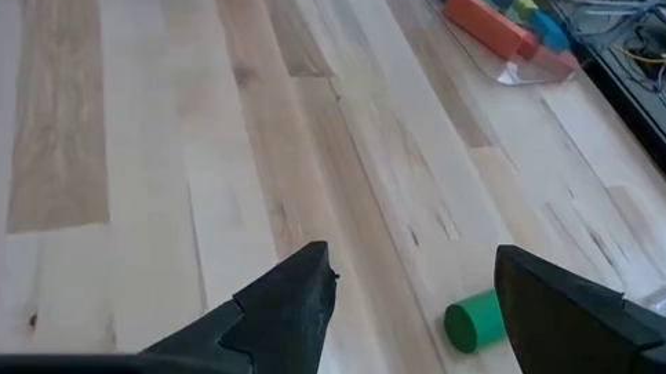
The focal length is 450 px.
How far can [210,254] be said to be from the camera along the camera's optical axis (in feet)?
0.858

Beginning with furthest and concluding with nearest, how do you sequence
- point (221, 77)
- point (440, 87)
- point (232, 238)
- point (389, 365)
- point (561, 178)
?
point (440, 87), point (561, 178), point (221, 77), point (232, 238), point (389, 365)

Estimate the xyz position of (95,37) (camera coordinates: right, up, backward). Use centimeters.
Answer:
(-16.9, 10.7, -33.5)

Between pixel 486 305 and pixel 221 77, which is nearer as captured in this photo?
pixel 486 305

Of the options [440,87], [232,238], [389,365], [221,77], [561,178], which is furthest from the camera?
[440,87]

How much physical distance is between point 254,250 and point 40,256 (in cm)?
10.6

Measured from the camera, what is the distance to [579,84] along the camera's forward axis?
47.7 cm

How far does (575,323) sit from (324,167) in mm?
257

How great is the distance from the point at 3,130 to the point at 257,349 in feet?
0.921

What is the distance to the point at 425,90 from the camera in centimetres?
39.8

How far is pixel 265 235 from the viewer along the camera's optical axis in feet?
0.910

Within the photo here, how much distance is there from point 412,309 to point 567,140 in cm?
25.6

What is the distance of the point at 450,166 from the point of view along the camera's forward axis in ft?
1.153

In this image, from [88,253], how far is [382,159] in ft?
0.645

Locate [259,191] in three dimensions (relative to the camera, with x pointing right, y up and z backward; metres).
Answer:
(-0.046, -0.003, -0.294)

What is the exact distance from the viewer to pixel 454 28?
0.472 meters

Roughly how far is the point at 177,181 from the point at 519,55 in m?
0.378

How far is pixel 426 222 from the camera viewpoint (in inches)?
12.30

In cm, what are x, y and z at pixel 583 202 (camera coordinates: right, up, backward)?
(21.7, -1.3, -36.7)

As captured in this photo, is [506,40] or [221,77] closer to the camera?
[221,77]

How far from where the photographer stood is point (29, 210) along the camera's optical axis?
0.828ft

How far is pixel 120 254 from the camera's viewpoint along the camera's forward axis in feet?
0.820

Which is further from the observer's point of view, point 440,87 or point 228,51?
point 440,87
